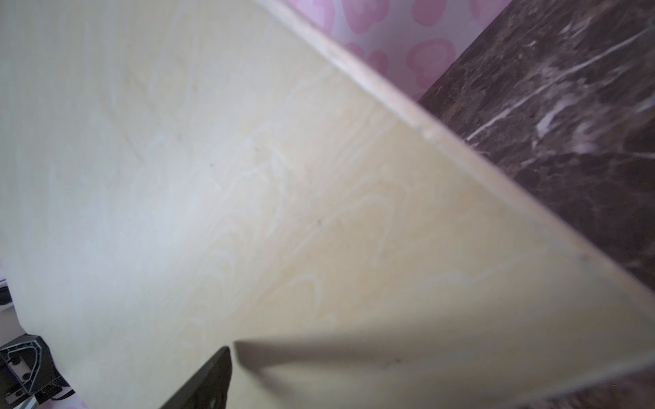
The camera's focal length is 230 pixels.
- Pixel (221, 242) from pixel (230, 167), distance in centimeters?
= 2.8
- Which is at a greater distance from the camera, pixel (221, 242) or pixel (233, 387)?
= pixel (233, 387)
- Depth check: is pixel (396, 34) in front of pixel (70, 147) from the camera's point of view?
= No
